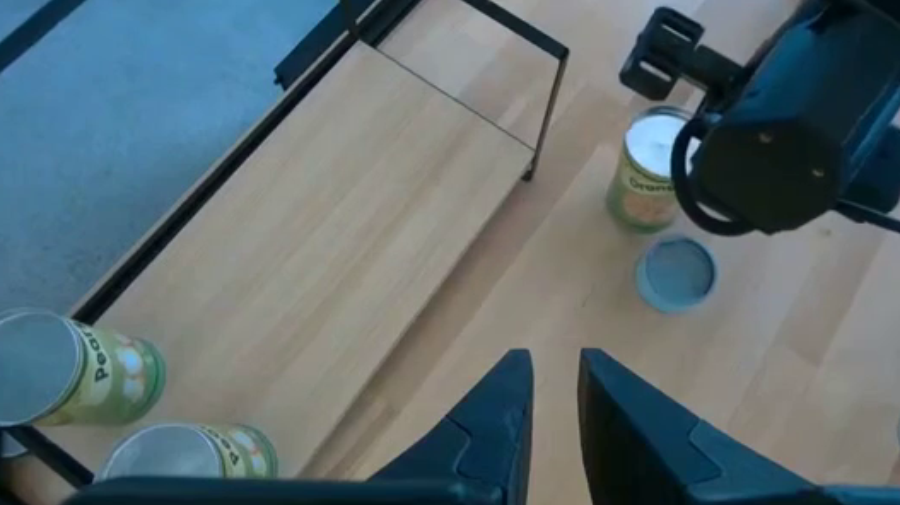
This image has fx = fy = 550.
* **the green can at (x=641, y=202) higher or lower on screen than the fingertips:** Higher.
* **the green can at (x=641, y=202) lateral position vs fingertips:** Right 0.11 metres.
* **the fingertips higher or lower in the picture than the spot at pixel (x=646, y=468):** Higher.
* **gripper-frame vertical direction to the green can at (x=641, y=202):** Down.
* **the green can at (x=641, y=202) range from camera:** 0.47 metres.
